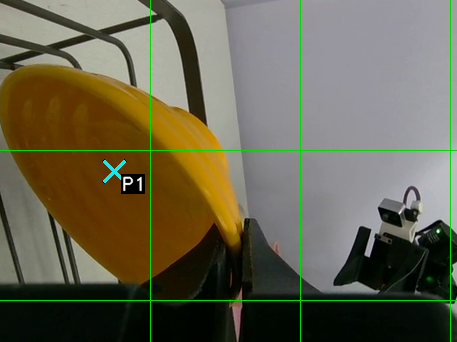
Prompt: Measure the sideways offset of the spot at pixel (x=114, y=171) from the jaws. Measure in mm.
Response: Left 56mm

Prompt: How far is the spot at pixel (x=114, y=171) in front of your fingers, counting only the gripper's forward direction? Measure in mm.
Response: 19mm

